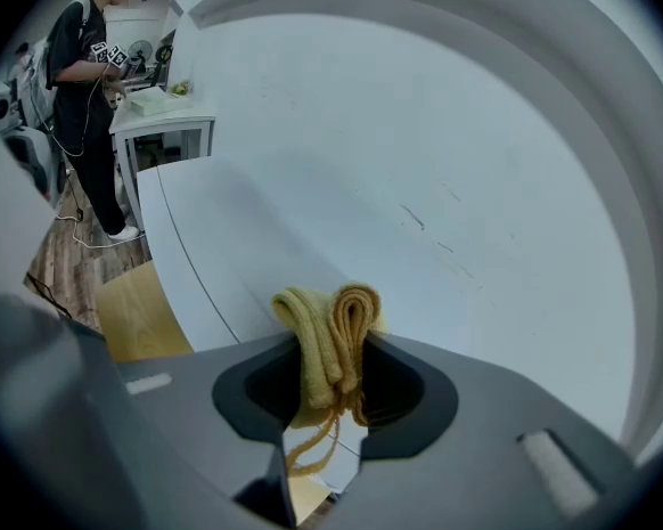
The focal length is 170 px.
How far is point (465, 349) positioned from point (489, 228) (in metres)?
0.372

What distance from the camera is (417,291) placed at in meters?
0.440

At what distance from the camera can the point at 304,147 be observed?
45.1cm

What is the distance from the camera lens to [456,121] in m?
0.219

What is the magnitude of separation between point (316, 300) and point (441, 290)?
418 mm

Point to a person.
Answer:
(82, 65)

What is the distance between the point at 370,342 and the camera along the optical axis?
93 millimetres

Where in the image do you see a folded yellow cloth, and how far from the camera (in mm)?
[328,337], 97 mm

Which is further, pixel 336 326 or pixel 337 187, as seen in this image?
pixel 337 187

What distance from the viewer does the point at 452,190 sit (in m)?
0.290

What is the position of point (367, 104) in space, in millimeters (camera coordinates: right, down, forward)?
(81, -372, 297)

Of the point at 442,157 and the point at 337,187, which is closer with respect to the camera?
the point at 442,157

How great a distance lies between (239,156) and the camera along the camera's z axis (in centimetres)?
67.2

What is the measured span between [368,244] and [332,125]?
0.342 metres

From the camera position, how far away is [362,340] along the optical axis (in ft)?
0.324

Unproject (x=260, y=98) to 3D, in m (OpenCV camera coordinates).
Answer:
(-0.279, -0.622, 0.456)

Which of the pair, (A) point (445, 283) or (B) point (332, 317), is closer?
(B) point (332, 317)

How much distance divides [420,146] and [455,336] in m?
0.516

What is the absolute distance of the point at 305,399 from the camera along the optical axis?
0.310ft
